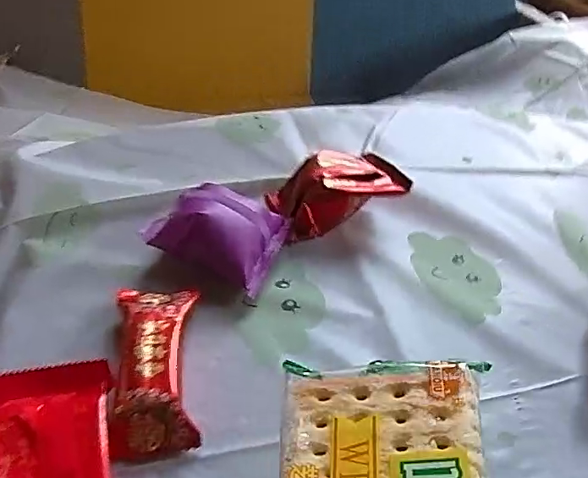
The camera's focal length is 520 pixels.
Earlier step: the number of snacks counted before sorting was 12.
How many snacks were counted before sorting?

12 snacks

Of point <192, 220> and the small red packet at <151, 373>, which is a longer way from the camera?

point <192, 220>

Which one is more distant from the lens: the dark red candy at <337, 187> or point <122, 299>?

dark red candy at <337, 187>

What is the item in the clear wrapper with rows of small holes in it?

A packet of crackers

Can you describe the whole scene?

Several wrapped snacks lie on a pale, wrinkled cover printed with smiling green cartoon shapes. There are red wrappers, a purple packet and a clear packet of crackers. Behind them are grey, yellow and blue panels.

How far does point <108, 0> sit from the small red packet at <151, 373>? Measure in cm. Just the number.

77.6

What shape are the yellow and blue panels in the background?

Roughly rectangular

